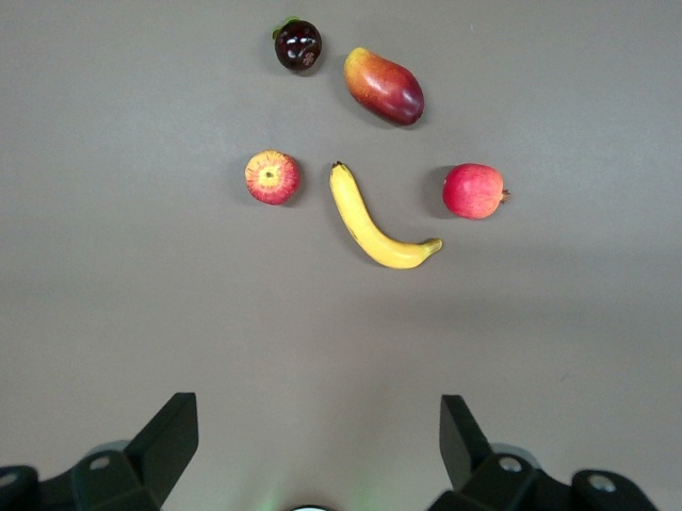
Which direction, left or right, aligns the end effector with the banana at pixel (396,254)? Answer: right
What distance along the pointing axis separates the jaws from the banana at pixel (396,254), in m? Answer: 0.420
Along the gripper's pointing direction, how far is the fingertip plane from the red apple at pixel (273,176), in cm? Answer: 38.3
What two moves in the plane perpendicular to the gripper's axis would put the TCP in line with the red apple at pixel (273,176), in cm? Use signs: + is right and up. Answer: (-8.2, 13.8)
